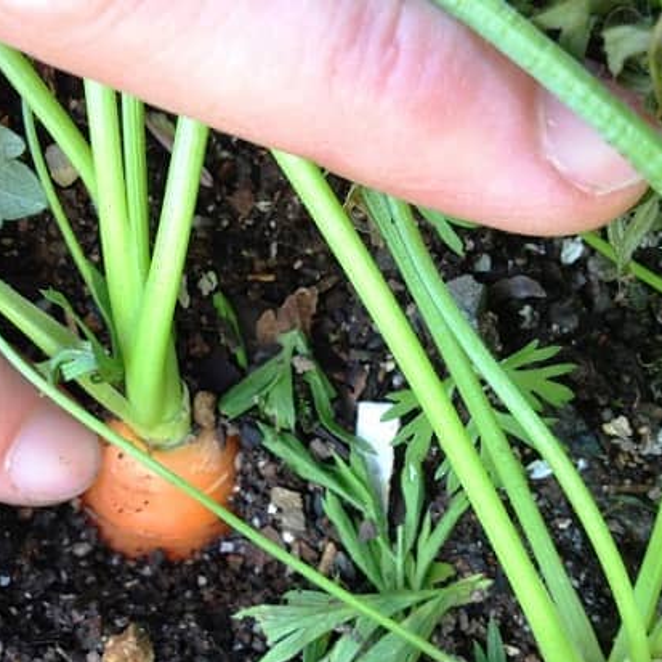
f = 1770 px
Width-wise, the carrot comes in at 18 mm.
The distance between the camera and the carrot comes out to 215 mm.
